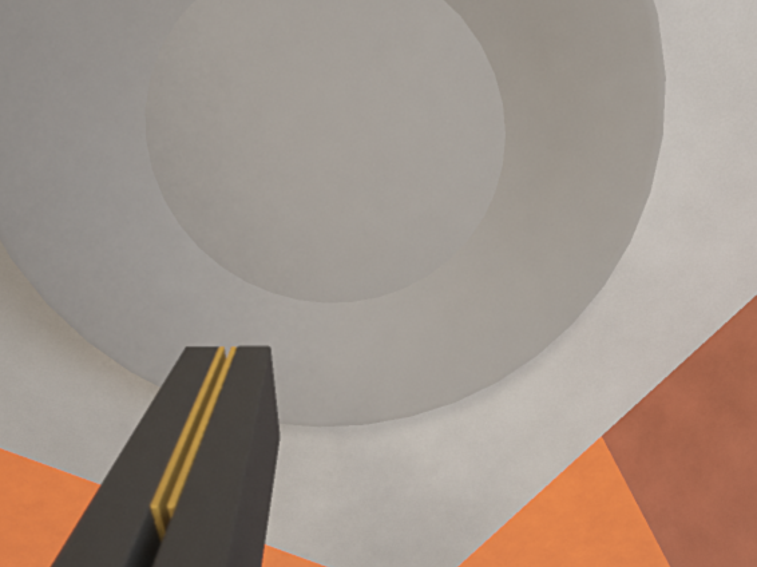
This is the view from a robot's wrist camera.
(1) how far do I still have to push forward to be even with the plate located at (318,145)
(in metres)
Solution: 0.113m
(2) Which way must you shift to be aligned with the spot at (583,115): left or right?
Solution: right
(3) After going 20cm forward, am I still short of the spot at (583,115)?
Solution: no
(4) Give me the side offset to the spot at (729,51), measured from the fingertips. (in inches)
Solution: right 5.6in
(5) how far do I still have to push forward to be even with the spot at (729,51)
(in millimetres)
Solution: 122mm
